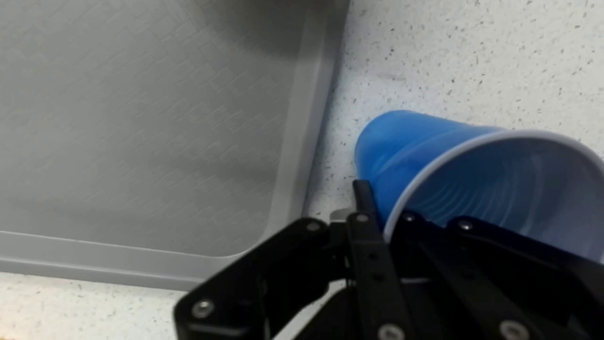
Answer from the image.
the surface at <377, 124> z-depth (mm) = 209
far object the surface at <312, 221> vs the surface at <167, 65> = surface at <167, 65>
measured depth of the surface at <289, 57> (mm) = 207
the surface at <386, 212> / the surface at <377, 124> distance (mm) = 90
further back: the surface at <111, 85> or the surface at <386, 212> = surface at <111, 85>
sensor-to-surface at <3, 78> distance (mm) = 199
